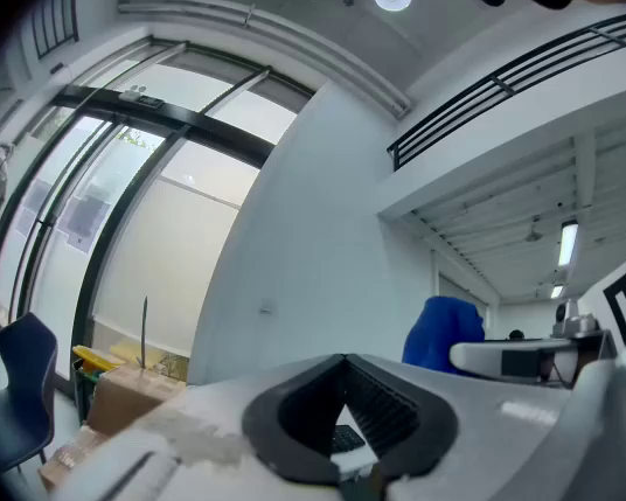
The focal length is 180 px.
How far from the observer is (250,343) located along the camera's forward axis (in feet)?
3.134

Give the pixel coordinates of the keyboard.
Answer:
[342,439]

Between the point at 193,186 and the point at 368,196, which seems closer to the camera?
the point at 193,186

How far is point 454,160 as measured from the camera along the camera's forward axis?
102.4 centimetres

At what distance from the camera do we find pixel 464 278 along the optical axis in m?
2.377

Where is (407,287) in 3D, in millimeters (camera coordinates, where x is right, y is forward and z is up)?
(974, 1637, -386)

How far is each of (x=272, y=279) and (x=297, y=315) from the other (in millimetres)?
287

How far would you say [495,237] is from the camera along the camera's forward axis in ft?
5.308

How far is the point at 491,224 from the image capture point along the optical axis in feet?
4.907

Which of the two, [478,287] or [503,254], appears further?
[478,287]

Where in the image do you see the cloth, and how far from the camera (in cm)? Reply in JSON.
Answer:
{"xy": [440, 331], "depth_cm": 11.6}

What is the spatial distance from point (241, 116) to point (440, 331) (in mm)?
2563

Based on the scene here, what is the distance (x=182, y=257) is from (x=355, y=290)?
54.22 inches

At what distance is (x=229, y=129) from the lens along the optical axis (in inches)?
61.28

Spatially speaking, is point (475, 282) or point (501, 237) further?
point (475, 282)

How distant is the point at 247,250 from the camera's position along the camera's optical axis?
1.113 metres

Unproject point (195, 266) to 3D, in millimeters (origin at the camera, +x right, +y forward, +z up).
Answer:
(-895, 1242, -111)

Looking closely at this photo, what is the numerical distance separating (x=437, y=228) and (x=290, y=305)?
205.5cm

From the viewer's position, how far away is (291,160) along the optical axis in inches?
57.23
